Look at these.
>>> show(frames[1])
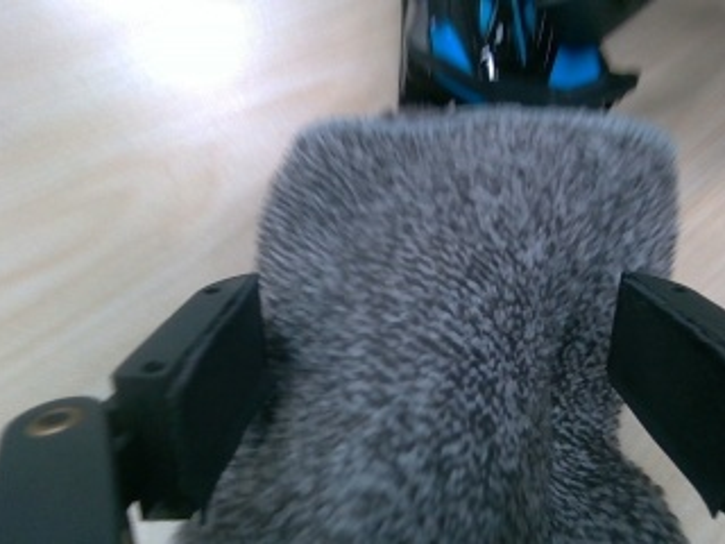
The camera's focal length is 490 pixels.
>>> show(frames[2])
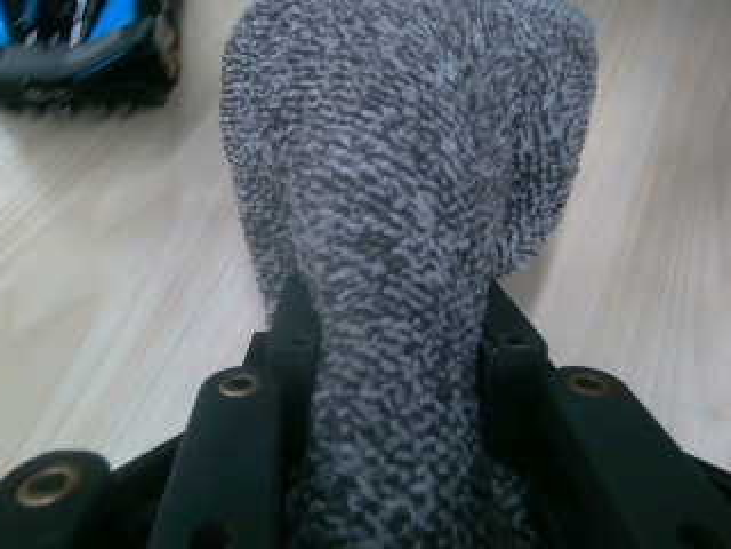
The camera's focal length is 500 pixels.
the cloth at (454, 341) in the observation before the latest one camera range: 8.7 cm.
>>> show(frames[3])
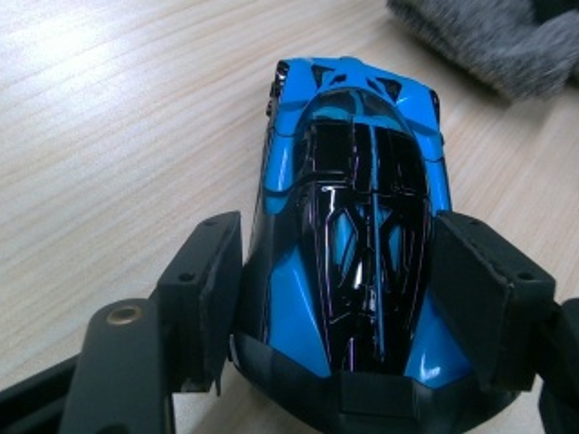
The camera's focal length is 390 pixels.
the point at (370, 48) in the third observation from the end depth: 19.0 cm.
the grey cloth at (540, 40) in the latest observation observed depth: 17.9 cm.
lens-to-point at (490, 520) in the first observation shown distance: 7.4 cm.
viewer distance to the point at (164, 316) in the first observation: 12.9 cm.
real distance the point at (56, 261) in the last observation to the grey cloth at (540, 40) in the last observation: 22.0 cm.
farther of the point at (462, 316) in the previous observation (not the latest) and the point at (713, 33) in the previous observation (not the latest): The point at (713, 33) in the previous observation (not the latest).
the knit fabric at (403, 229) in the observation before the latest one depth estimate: 7.2 cm.
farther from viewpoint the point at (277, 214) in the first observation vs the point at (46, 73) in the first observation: The point at (46, 73) in the first observation.
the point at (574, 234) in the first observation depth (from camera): 9.7 cm.
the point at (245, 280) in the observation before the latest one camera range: 14.5 cm.
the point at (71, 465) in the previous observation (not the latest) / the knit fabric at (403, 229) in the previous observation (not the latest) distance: 5.2 cm.
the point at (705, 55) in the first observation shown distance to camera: 19.9 cm.
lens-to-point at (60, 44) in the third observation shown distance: 17.8 cm.
